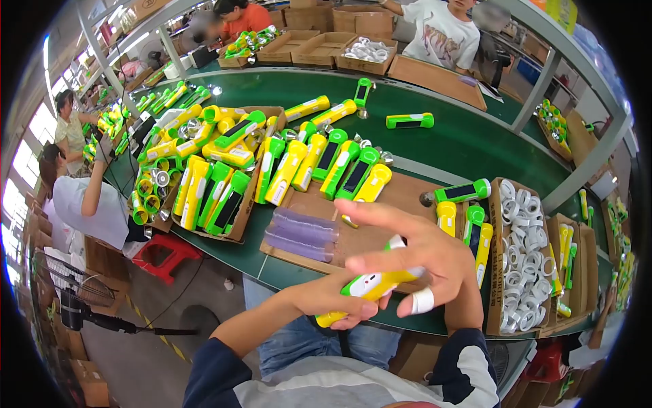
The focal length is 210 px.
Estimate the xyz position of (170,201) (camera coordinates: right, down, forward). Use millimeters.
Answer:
(-437, -9, 470)

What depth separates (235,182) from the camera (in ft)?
1.466

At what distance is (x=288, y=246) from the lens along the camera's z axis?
0.442m

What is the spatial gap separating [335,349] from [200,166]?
56.6 cm

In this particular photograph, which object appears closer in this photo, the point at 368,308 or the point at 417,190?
the point at 368,308

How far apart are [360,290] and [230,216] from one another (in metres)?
0.360

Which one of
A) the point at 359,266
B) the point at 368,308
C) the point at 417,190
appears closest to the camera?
the point at 359,266

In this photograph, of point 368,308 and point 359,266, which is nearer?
point 359,266

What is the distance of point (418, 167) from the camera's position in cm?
53.0

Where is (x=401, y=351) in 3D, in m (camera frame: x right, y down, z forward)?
(0.350, 0.680, 0.749)

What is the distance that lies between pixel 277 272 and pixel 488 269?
1.848 feet

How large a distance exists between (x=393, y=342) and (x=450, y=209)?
15.15 inches

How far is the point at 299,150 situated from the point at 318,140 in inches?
3.01

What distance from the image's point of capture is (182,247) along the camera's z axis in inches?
40.50

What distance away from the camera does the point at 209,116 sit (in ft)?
1.526

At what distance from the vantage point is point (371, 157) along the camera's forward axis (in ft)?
1.700

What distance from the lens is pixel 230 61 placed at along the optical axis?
86.3 centimetres

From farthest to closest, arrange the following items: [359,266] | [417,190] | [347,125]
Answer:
[347,125] > [417,190] > [359,266]

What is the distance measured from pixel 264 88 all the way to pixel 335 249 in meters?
1.519

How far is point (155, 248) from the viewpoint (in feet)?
3.743

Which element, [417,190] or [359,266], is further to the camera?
[417,190]

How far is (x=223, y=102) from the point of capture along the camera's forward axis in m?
1.112

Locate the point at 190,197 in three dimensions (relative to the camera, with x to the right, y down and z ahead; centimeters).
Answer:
(-31.1, -1.7, 40.7)
